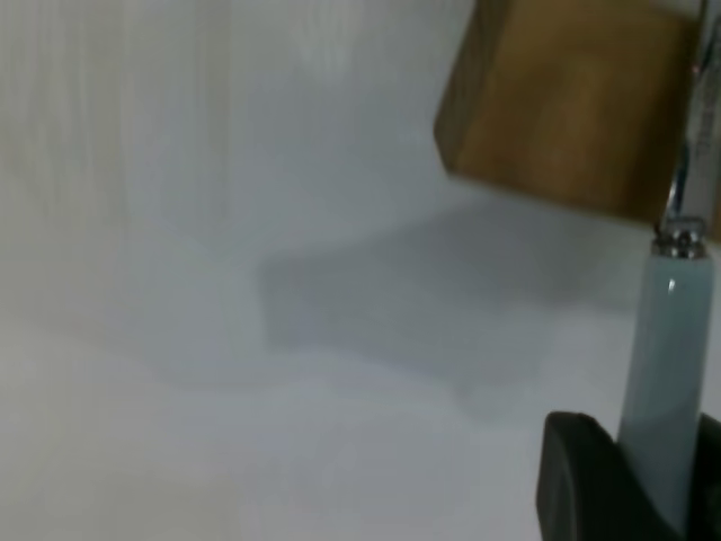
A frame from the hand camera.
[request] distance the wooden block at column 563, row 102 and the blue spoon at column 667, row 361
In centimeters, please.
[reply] 4.3 cm
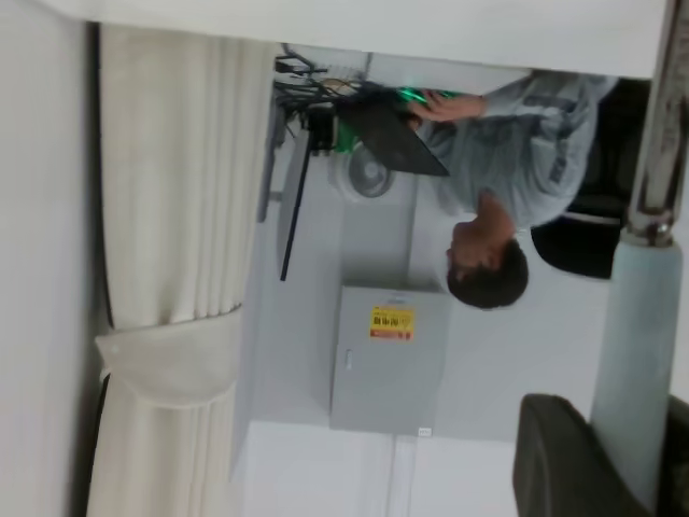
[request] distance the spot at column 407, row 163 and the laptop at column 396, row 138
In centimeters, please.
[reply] 11.2 cm
